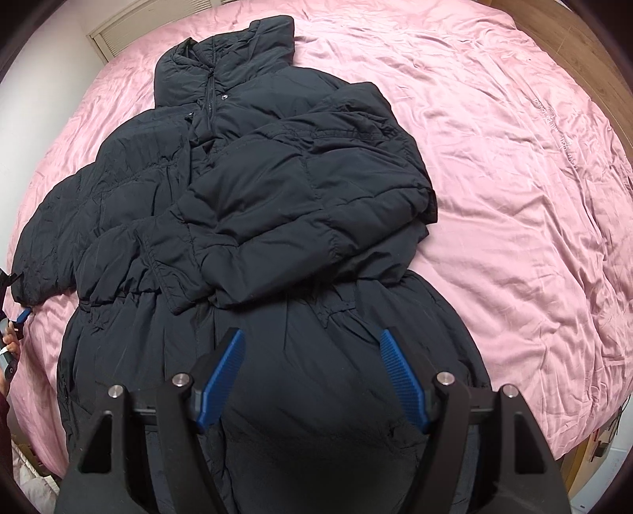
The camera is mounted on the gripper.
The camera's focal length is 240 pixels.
- Is it the case that the pink bed at (514, 197) lies farther from the camera than the black coat at (245, 197)? Yes or no?
= yes
- am i right that the spot at (247, 76) is further from camera than the spot at (363, 176)
Yes or no?
= yes
- Distance of the spot at (296, 149) from the lens? In centimeters, please.
= 21.8
- Kindly provide the distance between the pink bed at (514, 197) and the spot at (296, 149). In centimeters, please.
= 33.7
- Let me know the depth of the spot at (368, 326). In centimeters, please.
= 21.4
- What distance is the spot at (292, 274) from the camera at? In centimeters, please.
= 19.4
